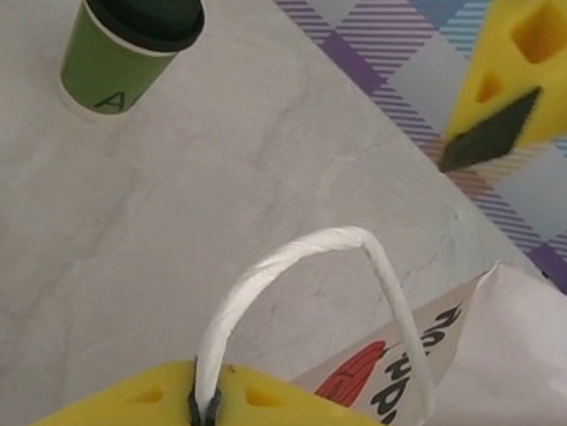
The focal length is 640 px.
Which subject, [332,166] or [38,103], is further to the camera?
[332,166]

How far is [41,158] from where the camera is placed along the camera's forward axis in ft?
1.448

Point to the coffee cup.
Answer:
[130, 28]

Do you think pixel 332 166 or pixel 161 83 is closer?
pixel 161 83

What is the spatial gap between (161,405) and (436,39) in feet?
2.328

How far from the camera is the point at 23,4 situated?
50.2 centimetres

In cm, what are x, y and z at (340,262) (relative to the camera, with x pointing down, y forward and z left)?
(4.1, 56.2, -4.7)

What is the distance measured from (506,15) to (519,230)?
70.0 cm

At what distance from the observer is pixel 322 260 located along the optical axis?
552 mm

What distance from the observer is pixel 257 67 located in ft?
2.078

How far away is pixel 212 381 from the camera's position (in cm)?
8.3

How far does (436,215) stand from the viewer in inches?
26.46

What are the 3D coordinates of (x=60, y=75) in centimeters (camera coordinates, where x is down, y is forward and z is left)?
(-10.5, 46.9, 17.1)

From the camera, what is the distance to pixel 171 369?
0.087 metres

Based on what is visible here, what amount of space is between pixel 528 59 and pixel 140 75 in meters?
0.341

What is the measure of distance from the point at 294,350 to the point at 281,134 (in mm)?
210

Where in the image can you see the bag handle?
(315, 244)

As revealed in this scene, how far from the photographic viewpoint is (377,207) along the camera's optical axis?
2.059 ft

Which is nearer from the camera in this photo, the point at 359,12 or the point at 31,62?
the point at 31,62
